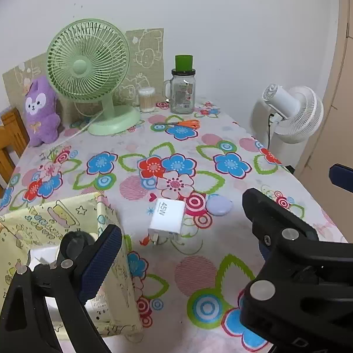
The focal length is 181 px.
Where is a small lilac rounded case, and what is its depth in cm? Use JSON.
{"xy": [218, 205], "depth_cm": 29.9}
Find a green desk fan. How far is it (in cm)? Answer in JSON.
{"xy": [89, 62], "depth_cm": 28.3}
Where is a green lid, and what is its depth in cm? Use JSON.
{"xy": [184, 63], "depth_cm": 44.3}
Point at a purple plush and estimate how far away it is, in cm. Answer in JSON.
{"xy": [40, 109], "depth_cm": 37.8}
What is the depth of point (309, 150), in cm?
112.6
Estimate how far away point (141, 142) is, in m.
0.432
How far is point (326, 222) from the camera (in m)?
0.268
